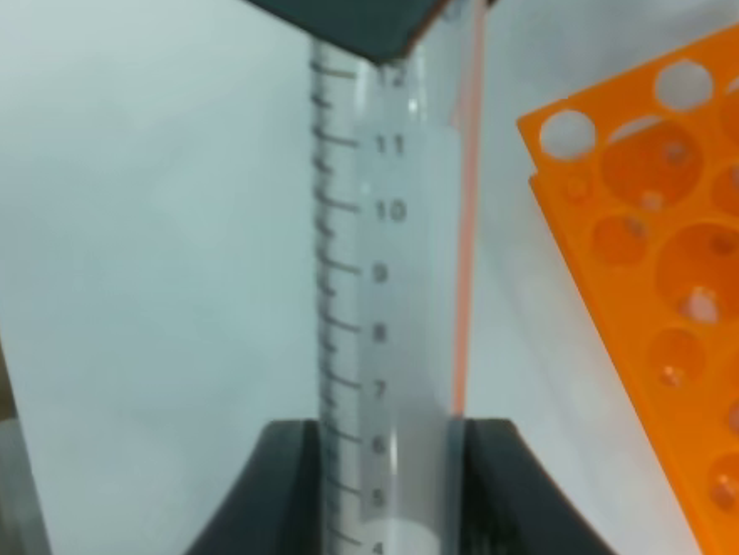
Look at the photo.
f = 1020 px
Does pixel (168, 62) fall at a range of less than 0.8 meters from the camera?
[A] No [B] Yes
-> B
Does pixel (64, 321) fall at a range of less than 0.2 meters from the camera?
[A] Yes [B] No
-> B
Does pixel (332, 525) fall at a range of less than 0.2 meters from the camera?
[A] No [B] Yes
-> B
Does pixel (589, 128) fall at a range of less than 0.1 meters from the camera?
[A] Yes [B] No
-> B
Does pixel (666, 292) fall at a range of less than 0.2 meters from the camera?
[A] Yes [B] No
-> B
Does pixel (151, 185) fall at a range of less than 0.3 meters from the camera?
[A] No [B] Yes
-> A
